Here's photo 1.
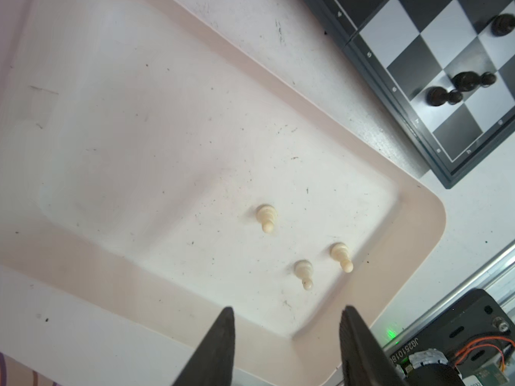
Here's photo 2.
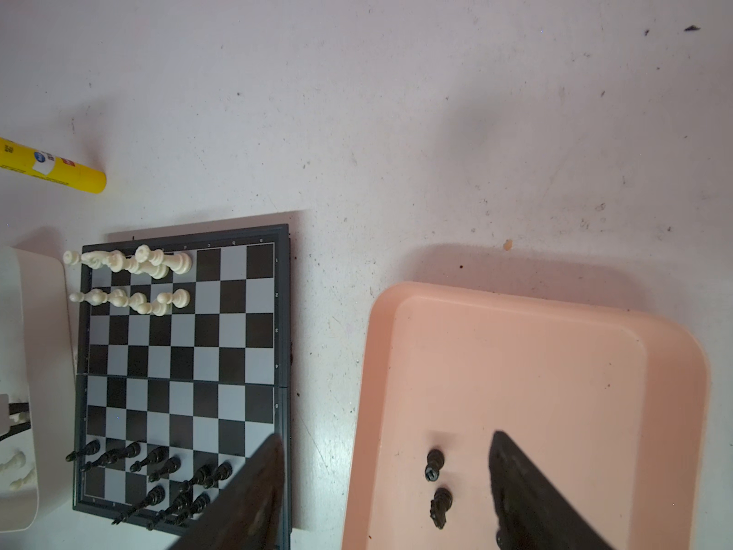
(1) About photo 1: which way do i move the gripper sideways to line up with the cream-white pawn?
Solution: right
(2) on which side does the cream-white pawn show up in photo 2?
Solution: left
